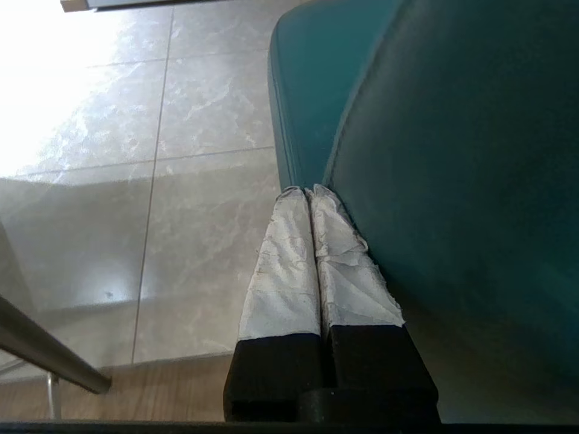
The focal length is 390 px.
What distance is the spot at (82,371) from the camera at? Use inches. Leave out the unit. 24.4
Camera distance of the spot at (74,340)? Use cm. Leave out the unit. 76.9
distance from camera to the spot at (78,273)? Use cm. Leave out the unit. 87.0
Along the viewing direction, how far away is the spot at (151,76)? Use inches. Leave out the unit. 54.5
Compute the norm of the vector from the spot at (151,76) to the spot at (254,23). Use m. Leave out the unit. 0.533
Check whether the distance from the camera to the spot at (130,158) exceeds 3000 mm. No
